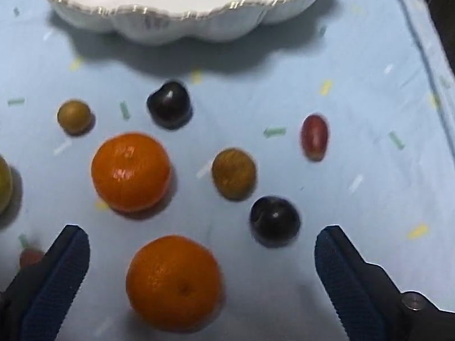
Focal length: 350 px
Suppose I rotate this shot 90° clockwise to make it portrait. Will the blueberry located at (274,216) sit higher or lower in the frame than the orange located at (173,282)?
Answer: lower
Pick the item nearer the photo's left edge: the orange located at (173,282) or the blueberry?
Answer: the orange
